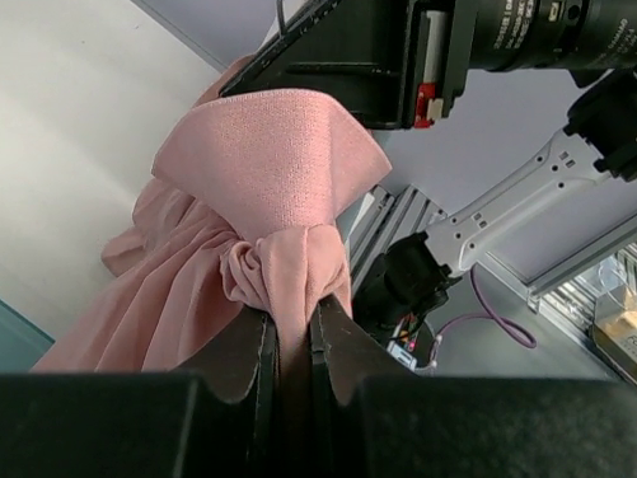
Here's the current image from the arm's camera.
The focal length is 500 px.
Query: Is point [24, 382] or is point [590, 191] the farther one from the camera?
Result: point [590, 191]
Query: Compute the depth of point [554, 216] in camera coordinates. (Unit: meters) Leave out the unit.
Result: 0.839
Query: Please determine how far apart point [165, 8] and point [590, 191] are. (Unit: meters) Leave out the unit.
Result: 0.822
Query: Does the camera see point [322, 218] from a shorter distance than point [165, 8]?
Result: yes
Query: distance point [554, 216] and point [322, 218]
(Unit: meters) Leave out the unit.
Result: 0.819
Query: Distance of point [371, 56] relative to point [493, 263], in meters? Leave out the unit.
Result: 0.768
